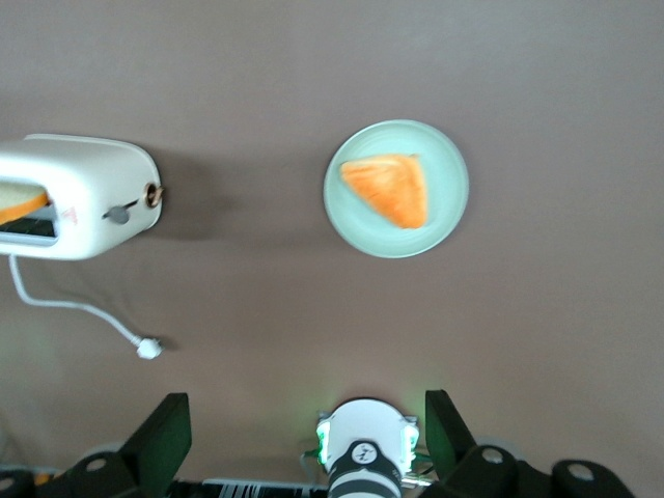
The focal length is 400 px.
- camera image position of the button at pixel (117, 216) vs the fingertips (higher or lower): higher
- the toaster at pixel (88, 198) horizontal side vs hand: left
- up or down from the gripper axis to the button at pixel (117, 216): up
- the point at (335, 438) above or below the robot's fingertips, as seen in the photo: below
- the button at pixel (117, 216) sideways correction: left by 26.3 cm
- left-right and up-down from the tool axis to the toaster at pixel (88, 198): left by 28.7 cm and up by 7.3 cm
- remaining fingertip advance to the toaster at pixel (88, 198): 32.8 cm
